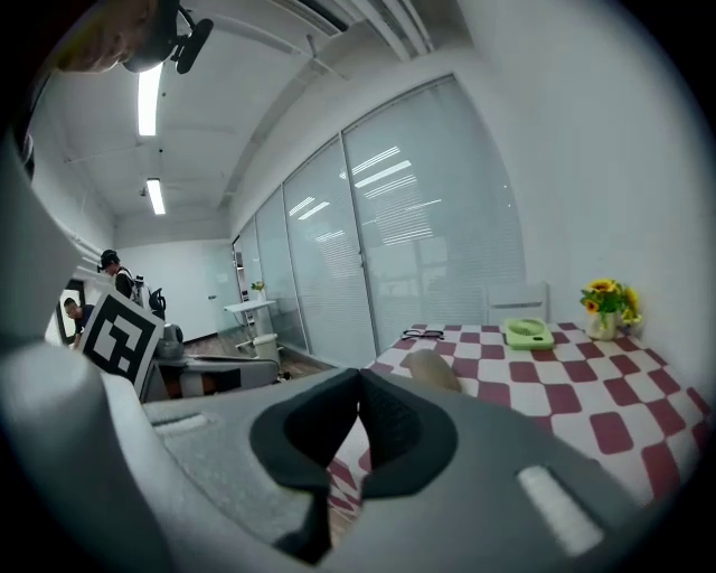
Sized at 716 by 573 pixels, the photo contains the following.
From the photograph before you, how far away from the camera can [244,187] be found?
2672 millimetres

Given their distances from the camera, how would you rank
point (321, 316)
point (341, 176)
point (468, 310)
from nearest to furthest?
point (468, 310) → point (341, 176) → point (321, 316)

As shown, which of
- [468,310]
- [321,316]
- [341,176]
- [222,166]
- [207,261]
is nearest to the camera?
[468,310]

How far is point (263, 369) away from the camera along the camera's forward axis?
16.0cm

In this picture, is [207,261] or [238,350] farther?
[207,261]

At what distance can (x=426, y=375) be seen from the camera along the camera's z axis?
29.0cm

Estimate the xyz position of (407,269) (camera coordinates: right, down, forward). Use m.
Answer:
(0.332, -0.124, 1.140)

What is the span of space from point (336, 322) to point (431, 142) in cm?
169.5

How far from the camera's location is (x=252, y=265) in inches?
113.59

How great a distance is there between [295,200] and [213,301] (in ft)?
11.032

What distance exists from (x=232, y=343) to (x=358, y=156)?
3.820 metres

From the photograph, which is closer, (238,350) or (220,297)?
(238,350)

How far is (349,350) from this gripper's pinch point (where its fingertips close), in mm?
1622

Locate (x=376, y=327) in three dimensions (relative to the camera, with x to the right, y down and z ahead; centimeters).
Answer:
(14.0, 33.7, 138.5)

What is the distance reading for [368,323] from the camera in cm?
141.2

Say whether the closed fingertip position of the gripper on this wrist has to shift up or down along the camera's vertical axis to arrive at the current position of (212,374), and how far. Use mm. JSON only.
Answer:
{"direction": "down", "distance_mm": 25}

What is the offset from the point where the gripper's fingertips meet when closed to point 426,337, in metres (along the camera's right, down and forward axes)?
(0.238, 0.121, 0.441)

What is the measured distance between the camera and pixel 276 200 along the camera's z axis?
2.031m

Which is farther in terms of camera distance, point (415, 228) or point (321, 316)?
point (321, 316)

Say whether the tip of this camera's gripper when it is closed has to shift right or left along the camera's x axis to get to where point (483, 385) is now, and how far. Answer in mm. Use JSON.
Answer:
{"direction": "right", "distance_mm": 259}

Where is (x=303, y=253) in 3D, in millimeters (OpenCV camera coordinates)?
(-624, -374, 1813)

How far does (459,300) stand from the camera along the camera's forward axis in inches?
37.67

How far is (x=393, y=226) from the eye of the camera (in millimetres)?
1153

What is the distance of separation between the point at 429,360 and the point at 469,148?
47.23 inches

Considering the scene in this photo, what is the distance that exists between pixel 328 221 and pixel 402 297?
971mm

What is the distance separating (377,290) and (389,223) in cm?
51.7

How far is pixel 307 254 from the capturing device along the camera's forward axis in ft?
5.838
